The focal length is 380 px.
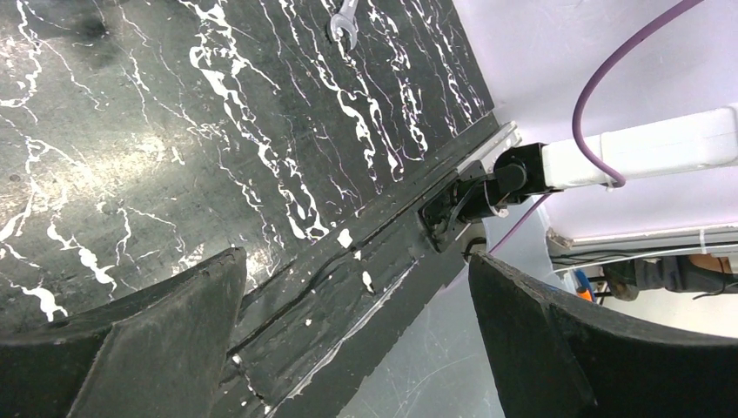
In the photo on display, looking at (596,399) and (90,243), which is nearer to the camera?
(596,399)

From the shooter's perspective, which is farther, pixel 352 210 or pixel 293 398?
pixel 352 210

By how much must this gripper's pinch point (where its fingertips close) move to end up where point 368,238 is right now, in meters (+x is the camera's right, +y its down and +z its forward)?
(0.010, 0.013, 0.301)

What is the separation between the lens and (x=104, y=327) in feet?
0.238

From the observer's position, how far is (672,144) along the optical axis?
1.227ft

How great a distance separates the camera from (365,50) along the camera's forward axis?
0.498 meters

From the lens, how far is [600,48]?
2.001ft

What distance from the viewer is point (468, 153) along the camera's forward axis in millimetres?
643

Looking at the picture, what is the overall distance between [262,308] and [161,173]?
146mm

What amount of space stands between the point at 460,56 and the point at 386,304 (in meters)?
0.473

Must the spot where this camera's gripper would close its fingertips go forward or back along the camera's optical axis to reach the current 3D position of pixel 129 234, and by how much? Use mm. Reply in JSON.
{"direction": "forward", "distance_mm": 130}

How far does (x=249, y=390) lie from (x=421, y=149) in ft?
1.243

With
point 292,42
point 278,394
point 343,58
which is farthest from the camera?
point 343,58

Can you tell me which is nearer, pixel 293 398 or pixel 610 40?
pixel 293 398

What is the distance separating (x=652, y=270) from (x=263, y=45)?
1504mm

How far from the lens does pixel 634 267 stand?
53.13 inches

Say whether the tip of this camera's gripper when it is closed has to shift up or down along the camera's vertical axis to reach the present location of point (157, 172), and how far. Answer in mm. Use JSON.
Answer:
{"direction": "up", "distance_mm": 50}

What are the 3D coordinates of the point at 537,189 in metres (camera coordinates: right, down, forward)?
(0.219, -0.029, 0.468)

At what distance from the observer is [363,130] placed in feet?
1.540

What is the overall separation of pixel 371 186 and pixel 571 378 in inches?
15.43

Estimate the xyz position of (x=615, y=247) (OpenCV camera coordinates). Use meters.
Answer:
(0.491, 0.068, 0.722)

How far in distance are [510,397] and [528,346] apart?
2.2 cm

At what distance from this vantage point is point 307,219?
0.391m

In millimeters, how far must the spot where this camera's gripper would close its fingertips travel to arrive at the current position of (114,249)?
216

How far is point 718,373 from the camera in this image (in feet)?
0.156

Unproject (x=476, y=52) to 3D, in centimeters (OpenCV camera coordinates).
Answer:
(21.9, -30.6, 71.7)

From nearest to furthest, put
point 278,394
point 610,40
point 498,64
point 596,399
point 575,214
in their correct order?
1. point 596,399
2. point 278,394
3. point 610,40
4. point 498,64
5. point 575,214
